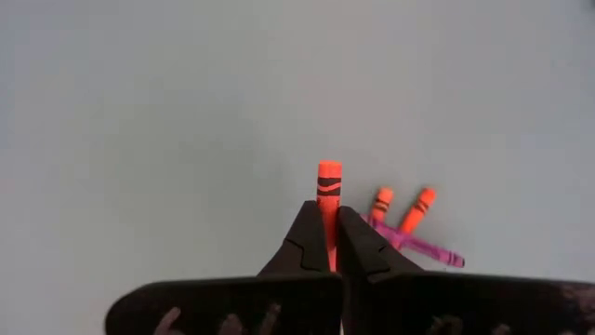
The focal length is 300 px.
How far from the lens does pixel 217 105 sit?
0.17 m

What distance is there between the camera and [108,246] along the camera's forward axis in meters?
0.18

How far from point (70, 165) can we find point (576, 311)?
21.5cm

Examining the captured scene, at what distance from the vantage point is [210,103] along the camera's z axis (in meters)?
0.17

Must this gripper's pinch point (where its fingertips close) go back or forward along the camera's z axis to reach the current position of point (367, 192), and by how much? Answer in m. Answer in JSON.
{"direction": "forward", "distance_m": 0.078}

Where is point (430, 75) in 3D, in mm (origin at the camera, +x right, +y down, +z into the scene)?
(76, -55, 178)

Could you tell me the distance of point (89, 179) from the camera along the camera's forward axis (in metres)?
0.17

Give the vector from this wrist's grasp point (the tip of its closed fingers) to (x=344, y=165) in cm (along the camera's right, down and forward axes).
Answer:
(1.5, -2.1, 7.4)

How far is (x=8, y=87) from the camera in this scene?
16.1cm

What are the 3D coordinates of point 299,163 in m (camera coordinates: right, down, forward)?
(-0.002, -0.003, 0.182)

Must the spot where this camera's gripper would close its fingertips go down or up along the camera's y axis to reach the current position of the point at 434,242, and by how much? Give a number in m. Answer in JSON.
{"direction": "down", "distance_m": 0.029}

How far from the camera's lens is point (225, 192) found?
0.596ft

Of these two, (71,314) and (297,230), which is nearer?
(297,230)

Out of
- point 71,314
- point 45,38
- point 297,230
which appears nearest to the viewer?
point 297,230

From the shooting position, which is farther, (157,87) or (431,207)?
(431,207)

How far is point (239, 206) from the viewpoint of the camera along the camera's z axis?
0.603 feet

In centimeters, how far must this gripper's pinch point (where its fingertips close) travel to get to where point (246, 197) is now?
8.6

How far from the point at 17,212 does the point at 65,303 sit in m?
0.06

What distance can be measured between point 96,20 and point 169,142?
0.07 m

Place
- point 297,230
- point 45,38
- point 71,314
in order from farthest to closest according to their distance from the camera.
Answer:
1. point 71,314
2. point 45,38
3. point 297,230

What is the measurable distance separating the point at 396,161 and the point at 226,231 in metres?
0.11

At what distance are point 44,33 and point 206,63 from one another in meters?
0.09

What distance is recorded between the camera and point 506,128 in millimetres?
187

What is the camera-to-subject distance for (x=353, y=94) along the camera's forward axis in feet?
0.58

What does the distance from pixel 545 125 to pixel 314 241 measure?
0.19 m

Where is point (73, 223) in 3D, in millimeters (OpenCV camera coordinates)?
(-135, 32, 177)

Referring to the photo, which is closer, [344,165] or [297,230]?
[297,230]
